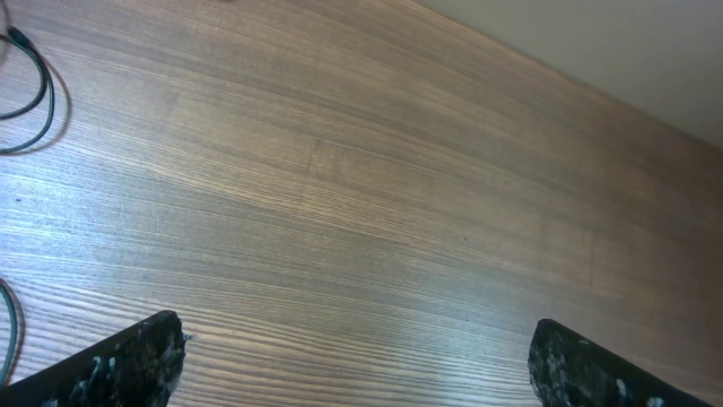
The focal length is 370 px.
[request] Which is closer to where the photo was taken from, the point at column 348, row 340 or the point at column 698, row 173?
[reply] The point at column 348, row 340.
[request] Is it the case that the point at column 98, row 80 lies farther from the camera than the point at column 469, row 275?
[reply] No.
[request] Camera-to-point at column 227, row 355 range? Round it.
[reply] 37 cm.
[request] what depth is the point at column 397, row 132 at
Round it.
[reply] 50 cm.
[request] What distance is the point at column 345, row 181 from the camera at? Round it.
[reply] 46 cm.
